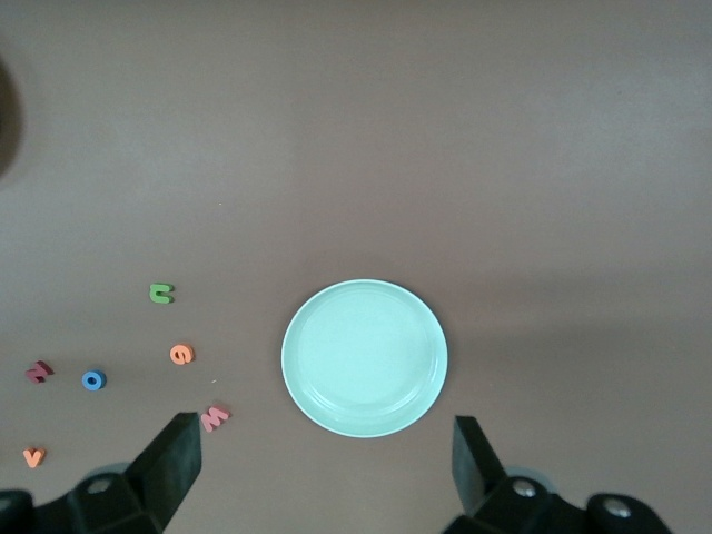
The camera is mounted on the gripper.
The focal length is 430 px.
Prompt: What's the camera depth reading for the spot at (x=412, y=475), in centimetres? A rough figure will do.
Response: 56 cm

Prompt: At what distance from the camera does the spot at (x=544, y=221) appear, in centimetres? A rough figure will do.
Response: 51 cm

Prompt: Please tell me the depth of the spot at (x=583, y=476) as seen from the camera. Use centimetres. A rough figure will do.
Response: 56 cm

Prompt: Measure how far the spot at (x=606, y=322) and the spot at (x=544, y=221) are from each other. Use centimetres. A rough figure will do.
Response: 15 cm

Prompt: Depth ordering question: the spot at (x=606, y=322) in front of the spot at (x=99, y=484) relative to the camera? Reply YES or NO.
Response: NO

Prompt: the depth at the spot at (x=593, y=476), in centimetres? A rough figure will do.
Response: 56 cm

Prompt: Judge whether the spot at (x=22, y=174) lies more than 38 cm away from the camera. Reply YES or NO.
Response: YES

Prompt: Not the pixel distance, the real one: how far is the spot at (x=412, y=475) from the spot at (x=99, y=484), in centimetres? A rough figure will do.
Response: 52 cm

